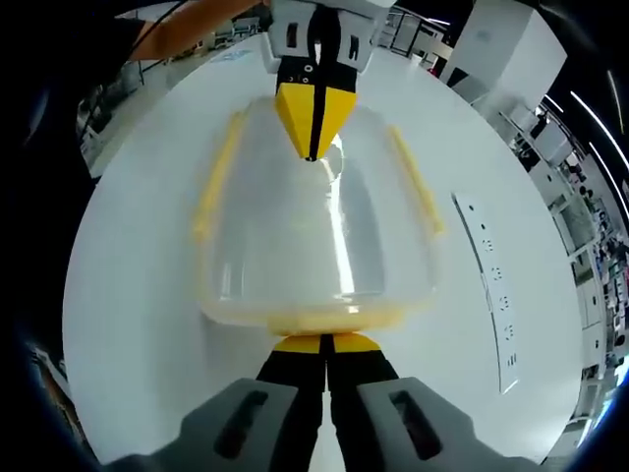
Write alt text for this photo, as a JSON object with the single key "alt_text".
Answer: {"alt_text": "Fisheye view of two robot grippers with yellow and black tips at opposite ends of a see-through container on a table."}
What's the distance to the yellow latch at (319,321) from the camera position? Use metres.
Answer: 0.084 m
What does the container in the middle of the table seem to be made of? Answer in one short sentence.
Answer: It seems to be made of clear or translucent plastic.
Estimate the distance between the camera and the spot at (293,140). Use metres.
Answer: 0.117 m
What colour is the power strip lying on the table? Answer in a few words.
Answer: White
